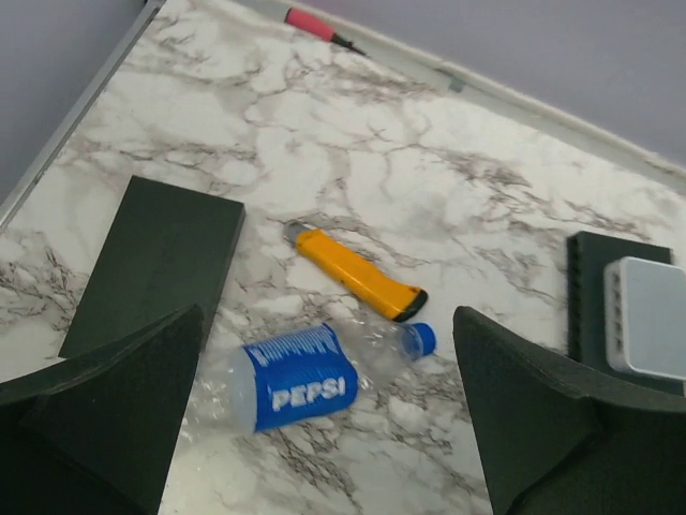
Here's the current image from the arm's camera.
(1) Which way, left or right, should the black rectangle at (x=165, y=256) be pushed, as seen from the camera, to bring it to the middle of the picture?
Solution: right
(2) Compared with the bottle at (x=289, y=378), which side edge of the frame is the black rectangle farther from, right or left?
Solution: right
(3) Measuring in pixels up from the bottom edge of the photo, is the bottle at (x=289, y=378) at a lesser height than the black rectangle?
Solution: yes
